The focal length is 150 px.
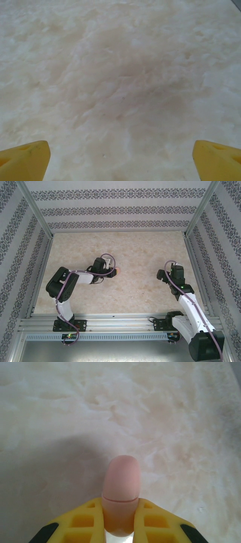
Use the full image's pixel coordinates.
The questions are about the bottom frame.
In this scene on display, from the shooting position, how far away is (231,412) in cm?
35.6

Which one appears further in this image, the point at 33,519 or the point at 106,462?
the point at 106,462

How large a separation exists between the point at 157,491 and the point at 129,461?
8.7 centimetres

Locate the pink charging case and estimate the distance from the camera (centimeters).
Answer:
(120,490), 7.5 centimeters

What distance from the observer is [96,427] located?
0.438 feet

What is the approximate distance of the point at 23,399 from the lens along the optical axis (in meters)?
0.105

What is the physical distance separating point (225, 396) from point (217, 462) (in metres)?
0.211

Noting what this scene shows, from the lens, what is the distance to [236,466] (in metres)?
0.289

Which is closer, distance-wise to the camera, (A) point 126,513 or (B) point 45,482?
(A) point 126,513

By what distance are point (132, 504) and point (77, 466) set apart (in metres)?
0.058

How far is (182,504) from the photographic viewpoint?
0.174 meters

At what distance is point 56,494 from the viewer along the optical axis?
103 mm

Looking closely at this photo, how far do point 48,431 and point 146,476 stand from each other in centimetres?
9.9

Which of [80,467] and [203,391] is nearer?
[80,467]

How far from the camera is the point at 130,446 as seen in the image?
5.92 inches

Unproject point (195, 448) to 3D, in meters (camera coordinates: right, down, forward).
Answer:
(0.117, -0.008, 0.221)

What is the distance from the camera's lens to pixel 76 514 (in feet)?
0.228

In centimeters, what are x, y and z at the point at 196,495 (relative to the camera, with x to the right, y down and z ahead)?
(10.4, 5.4, 19.4)
